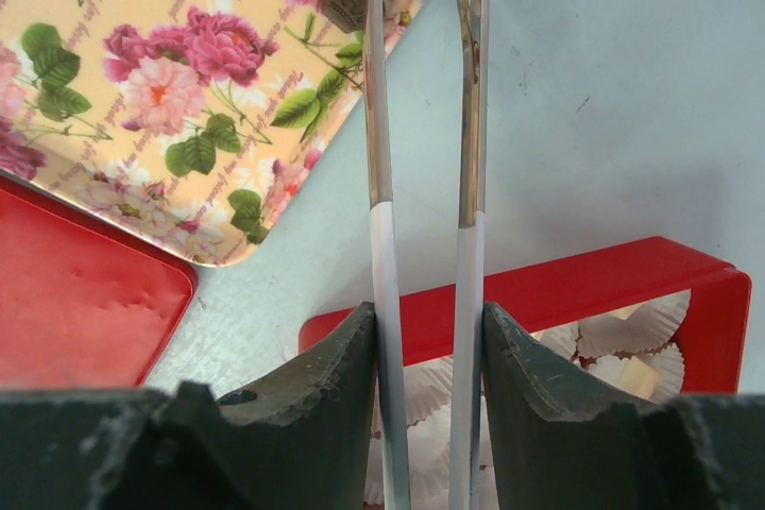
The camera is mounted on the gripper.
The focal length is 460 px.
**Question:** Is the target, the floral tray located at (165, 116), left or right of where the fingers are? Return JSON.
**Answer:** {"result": "left"}

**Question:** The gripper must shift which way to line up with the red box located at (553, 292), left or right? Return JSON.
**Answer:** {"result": "right"}

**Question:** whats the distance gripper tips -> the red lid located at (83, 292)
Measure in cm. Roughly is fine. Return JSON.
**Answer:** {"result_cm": 18}

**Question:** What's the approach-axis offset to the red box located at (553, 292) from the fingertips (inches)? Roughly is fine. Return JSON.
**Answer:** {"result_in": 2}

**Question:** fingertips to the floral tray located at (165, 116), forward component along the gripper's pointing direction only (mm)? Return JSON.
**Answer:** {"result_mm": 96}

